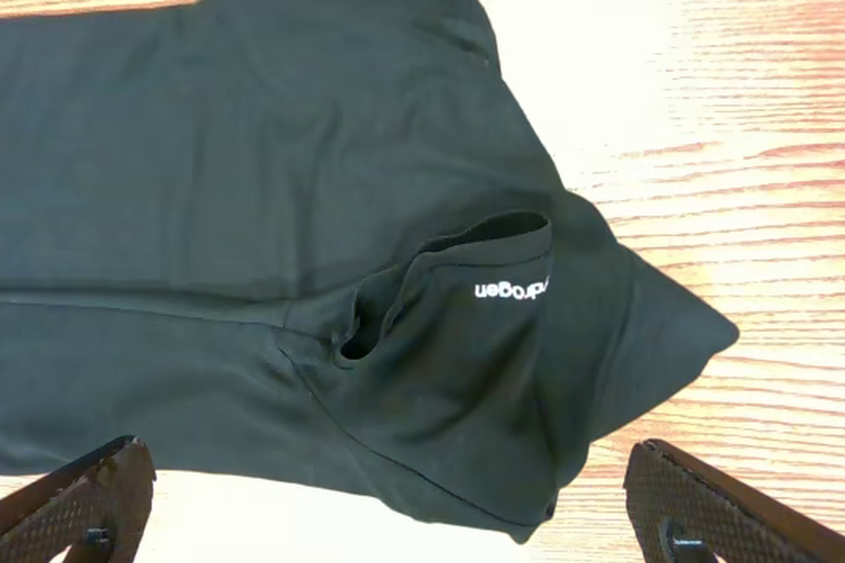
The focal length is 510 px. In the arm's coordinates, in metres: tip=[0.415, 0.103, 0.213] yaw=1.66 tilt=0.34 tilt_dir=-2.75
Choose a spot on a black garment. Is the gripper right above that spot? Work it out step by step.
Black garment: at (255, 258)
Spot straight below the gripper: (426, 305)
Gap right in the picture ≈ -0.110 m
Gap up in the picture ≈ 0.023 m
Picture right, in the arm's axes = (cos(yaw), sin(yaw)) = (cos(1.66), sin(1.66)) = (-0.089, 0.996)
Picture up, in the arm's axes = (-sin(yaw), cos(yaw)) = (-0.996, -0.089)
Move = gap right · picture right + gap up · picture up = -0.110 · (-0.089, 0.996) + 0.023 · (-0.996, -0.089) = (-0.013, -0.112) m
Target = tip + move = (0.415, 0.103) + (-0.013, -0.112) = (0.402, -0.009) m
Distance to move = √((-0.013)² + (-0.112)²) = 0.113 m
Lined up (within 0.02 m)? 0.113 ≥ 0.02, so no
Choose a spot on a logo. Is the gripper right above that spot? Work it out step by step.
Logo: at (506, 290)
Spot straight below the gripper: (426, 305)
Gap right in the picture ≈ 0.044 m
Gap up in the picture ≈ 0.010 m
Picture right, in the arm's axes = (cos(yaw), sin(yaw)) = (cos(1.66), sin(1.66)) = (-0.089, 0.996)
Picture up, in the arm's axes = (-sin(yaw), cos(yaw)) = (-0.996, -0.089)
Move = gap right · picture right + gap up · picture up = 0.044 · (-0.089, 0.996) + 0.010 · (-0.996, -0.089) = (-0.014, 0.043) m
Target = tip + move = (0.415, 0.103) + (-0.014, 0.043) = (0.401, 0.146) m
Distance to move = √((-0.014)² + 0.043²) = 0.045 m
Lined up (within 0.02 m)? 0.045 ≥ 0.02, so no
